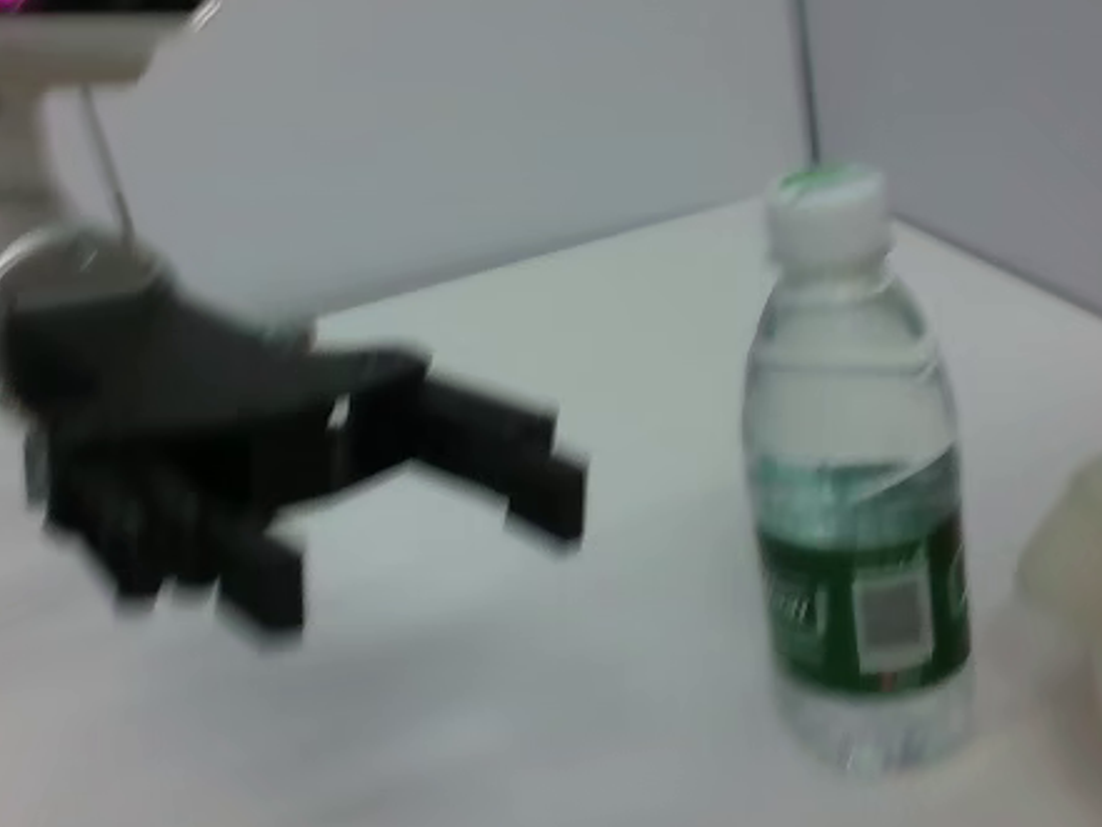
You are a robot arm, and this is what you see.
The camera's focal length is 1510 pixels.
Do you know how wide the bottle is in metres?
0.058
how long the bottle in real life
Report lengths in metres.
0.178
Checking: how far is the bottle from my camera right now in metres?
0.408
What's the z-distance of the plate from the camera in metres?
0.456
